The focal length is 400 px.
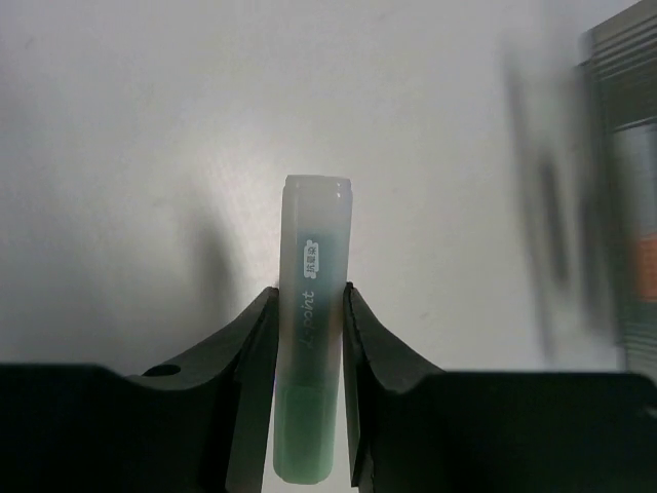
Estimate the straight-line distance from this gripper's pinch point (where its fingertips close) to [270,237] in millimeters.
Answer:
109

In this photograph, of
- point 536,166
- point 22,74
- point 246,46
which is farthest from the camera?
point 536,166

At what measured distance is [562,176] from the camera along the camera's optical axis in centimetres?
35.0

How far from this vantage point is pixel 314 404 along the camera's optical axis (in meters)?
0.136

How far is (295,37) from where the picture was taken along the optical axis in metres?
0.261

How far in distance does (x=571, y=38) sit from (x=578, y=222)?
166 millimetres

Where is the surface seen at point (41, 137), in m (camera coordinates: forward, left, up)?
(0.207, 0.150, 0.060)

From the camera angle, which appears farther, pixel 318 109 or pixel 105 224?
pixel 318 109

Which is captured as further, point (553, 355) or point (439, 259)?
point (553, 355)

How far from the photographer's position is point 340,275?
13.8cm

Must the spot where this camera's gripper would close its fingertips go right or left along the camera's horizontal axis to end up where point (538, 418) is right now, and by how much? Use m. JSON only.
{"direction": "right", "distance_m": 0.023}

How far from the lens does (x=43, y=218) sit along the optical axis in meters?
0.207

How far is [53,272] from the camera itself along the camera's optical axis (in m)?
0.208

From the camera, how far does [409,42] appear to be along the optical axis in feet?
0.963

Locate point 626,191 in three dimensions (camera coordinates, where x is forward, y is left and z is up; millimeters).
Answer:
(264, -198, 41)

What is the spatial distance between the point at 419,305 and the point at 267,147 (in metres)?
0.153

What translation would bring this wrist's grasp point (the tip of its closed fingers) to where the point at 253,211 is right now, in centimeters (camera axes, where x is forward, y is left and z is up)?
(9.8, 4.0, 4.2)

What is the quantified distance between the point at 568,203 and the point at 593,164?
5.0cm

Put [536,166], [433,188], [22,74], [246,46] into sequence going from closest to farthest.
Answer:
[22,74] < [246,46] < [433,188] < [536,166]

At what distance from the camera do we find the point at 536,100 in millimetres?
340

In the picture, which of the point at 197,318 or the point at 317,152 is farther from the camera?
the point at 317,152

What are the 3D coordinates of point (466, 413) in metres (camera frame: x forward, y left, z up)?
(0.032, -0.011, -0.013)

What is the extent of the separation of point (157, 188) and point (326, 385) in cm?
15.6

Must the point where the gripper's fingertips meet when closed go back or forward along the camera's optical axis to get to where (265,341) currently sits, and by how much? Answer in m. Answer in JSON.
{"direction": "back", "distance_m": 0.044}

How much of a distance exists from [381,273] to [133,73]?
195 millimetres

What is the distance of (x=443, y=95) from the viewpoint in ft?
0.998

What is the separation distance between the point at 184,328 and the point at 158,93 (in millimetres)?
135
